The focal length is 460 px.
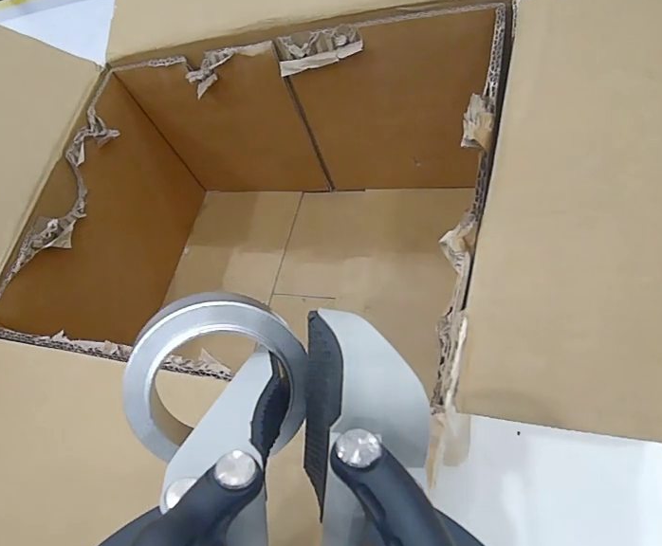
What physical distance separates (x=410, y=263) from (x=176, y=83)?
0.236m

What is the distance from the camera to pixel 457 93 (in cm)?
31.5

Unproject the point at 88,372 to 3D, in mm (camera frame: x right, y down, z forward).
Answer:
(-119, 51, 220)

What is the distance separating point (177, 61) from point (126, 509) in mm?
312

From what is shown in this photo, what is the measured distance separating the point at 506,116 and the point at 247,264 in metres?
0.279

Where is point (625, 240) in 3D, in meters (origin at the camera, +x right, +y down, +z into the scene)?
(0.103, -0.010, 0.165)

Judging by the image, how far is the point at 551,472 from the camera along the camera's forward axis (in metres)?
0.291

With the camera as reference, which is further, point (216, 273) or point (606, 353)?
point (216, 273)

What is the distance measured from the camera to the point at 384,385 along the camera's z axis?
93mm

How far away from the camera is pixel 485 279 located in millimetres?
183

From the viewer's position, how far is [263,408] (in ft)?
0.342

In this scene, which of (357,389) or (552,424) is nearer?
(357,389)

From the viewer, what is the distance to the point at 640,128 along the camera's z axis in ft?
0.596

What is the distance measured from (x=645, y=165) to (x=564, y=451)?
20.2 centimetres

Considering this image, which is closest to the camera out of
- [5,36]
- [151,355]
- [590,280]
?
[151,355]

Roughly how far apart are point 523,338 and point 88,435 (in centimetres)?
18.6

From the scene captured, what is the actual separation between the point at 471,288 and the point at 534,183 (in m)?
0.052

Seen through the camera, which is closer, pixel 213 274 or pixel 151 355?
pixel 151 355

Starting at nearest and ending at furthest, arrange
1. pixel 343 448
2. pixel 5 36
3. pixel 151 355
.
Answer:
pixel 343 448 < pixel 151 355 < pixel 5 36

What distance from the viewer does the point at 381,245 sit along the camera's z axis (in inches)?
15.71

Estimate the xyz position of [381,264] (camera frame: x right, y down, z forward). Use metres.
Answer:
(0.042, -0.001, 0.390)

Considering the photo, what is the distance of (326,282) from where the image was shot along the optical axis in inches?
15.75

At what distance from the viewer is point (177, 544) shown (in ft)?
0.212
